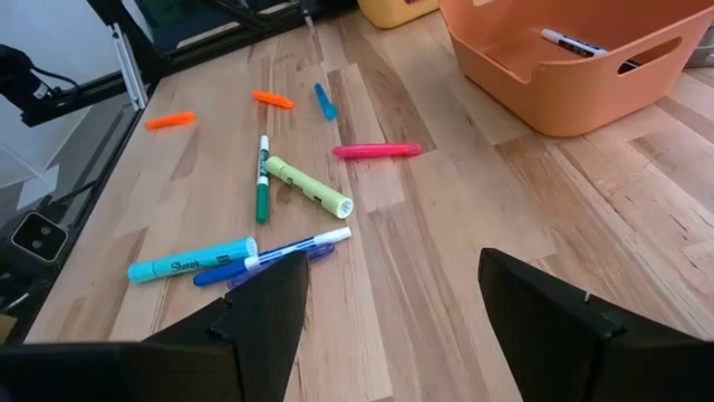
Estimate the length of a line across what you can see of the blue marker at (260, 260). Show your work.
True span ≈ 13.7 cm
Edge pixels: (194, 282), (350, 231)
Span in pixels = √((350 − 194)² + (282 − 231)²) = 164 px
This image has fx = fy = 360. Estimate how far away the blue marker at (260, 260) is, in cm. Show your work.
Depth = focal length × true span / span in pixels = 360 × 13.7 / 164 = 30.1 cm
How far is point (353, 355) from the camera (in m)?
0.23
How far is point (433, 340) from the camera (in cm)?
22.4
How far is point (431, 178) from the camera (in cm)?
31.6
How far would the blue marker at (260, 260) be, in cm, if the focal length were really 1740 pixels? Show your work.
Depth = focal length × true span / span in pixels = 1740 × 13.7 / 164 = 145.4 cm
